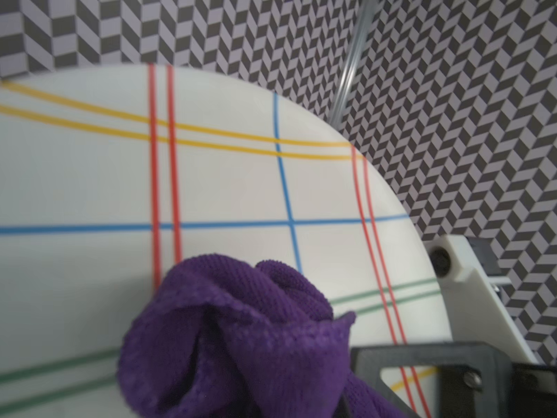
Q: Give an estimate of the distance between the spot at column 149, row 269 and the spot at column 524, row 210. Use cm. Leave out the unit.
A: 64.2
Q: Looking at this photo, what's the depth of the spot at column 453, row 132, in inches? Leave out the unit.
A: 20.7
